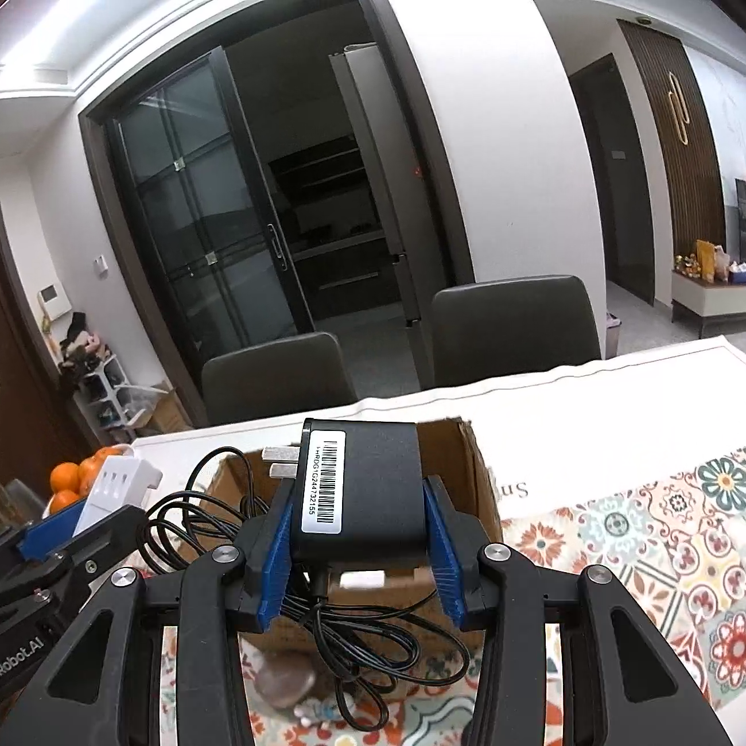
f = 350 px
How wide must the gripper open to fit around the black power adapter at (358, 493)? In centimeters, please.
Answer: 4.0 cm
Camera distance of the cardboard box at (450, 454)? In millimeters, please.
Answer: 300 mm
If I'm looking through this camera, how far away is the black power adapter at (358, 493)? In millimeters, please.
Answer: 106 mm
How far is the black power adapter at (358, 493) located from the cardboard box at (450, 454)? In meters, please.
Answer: 0.211 m
